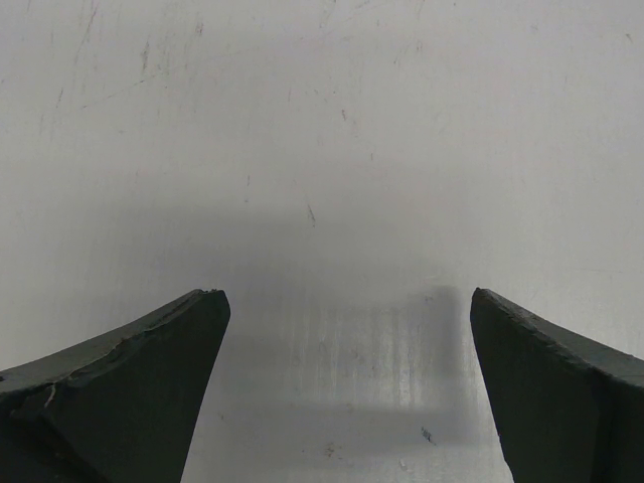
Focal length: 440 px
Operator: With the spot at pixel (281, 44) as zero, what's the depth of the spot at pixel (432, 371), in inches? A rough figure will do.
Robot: -2 in
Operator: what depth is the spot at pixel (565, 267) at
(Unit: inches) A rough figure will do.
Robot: 7 in
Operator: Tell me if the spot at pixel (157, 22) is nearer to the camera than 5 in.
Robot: No
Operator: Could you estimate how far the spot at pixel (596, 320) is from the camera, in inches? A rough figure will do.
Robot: 7 in
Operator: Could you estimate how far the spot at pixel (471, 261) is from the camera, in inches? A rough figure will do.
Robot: 7 in
